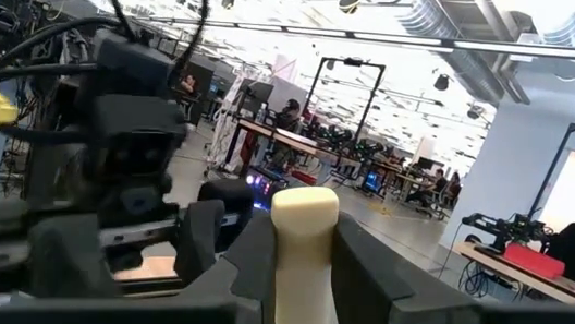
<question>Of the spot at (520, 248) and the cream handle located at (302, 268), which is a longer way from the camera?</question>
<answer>the spot at (520, 248)</answer>
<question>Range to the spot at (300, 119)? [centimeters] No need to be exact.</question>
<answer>409 cm</answer>
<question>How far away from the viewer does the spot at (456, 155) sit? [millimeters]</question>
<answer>5635 mm</answer>
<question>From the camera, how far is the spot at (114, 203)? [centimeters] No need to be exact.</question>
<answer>21 cm</answer>
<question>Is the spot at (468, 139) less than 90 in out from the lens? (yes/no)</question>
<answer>no</answer>
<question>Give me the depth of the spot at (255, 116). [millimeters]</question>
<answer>4212 mm</answer>
